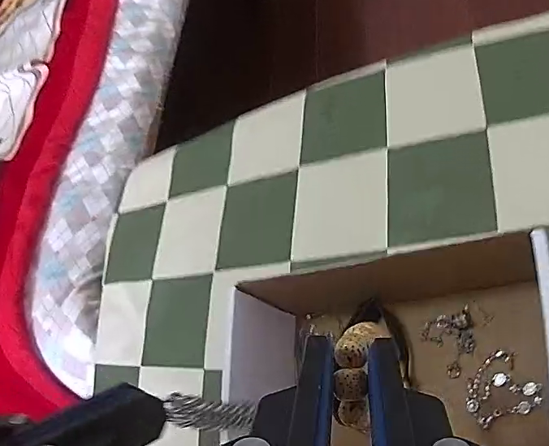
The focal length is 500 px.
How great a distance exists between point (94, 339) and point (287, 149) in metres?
0.27

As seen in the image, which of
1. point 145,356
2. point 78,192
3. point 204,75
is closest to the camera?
point 145,356

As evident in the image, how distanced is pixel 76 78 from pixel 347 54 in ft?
1.99

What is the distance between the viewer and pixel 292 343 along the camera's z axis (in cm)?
32.8

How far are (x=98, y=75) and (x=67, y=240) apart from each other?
0.835 feet

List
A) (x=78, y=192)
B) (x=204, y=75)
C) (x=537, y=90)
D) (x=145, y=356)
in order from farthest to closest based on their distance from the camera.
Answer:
(x=204, y=75) > (x=78, y=192) > (x=145, y=356) > (x=537, y=90)

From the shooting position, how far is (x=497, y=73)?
0.32 m

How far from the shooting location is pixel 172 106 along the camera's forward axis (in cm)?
132.4

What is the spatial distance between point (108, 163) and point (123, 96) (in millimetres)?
107

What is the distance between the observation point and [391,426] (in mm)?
76

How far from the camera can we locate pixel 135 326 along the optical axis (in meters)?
0.43

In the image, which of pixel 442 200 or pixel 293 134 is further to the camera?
pixel 293 134

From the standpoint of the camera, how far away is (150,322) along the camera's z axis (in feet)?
1.38

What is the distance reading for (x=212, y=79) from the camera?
4.186 ft

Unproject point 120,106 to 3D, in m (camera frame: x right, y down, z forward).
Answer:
(-0.203, -0.149, 0.620)

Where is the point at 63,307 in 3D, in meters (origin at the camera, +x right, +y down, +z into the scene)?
(-0.223, 0.087, 0.489)

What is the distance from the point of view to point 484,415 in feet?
0.80

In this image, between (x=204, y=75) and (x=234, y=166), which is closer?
(x=234, y=166)

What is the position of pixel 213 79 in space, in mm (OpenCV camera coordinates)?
(-167, -374, 1275)

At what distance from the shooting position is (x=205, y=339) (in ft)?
1.24

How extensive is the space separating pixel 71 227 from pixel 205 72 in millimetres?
875

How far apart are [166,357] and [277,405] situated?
0.33 meters

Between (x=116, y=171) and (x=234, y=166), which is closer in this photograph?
(x=234, y=166)
